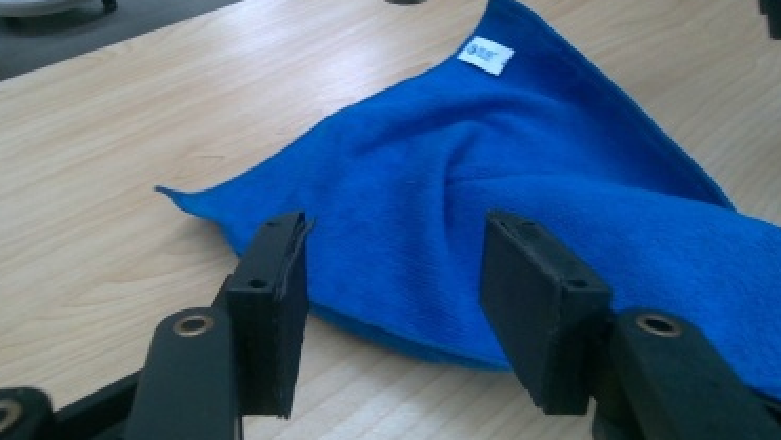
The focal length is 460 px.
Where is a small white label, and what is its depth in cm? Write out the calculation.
Location: (487, 55)
Opposite edges: (468, 46), (506, 63)
Size in the image = sqrt((506 - 468)**2 + (63 - 46)**2) = 42 px
Physical size ~ 3.1 cm
Depth = focal length * physical size / size in the image = 460 * 3.1 / 42 = 34.0 cm
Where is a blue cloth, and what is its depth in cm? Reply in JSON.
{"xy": [531, 142], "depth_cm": 27.7}
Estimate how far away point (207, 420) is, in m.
0.05
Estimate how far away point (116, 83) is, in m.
0.34
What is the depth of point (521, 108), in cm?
29.1
